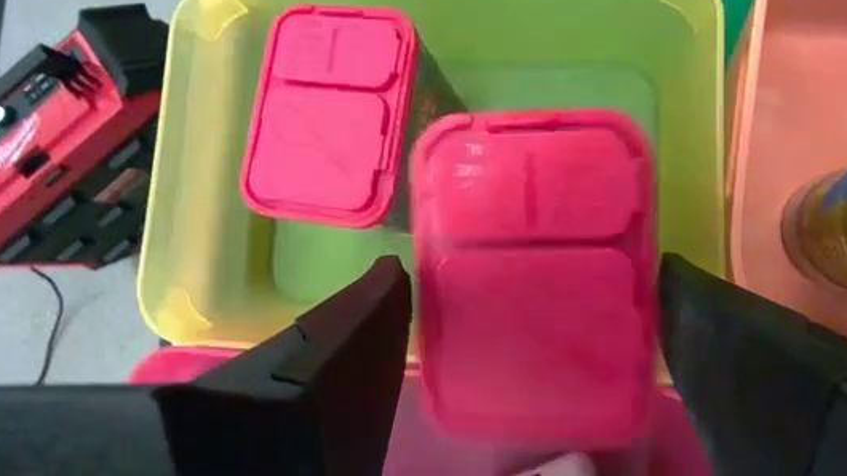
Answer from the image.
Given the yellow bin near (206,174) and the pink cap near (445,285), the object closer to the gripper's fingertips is the pink cap.
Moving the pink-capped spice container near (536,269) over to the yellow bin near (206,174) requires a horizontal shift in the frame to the left.
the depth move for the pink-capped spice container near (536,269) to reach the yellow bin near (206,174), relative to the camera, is farther
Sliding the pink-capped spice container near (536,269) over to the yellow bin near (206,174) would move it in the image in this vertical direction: up.
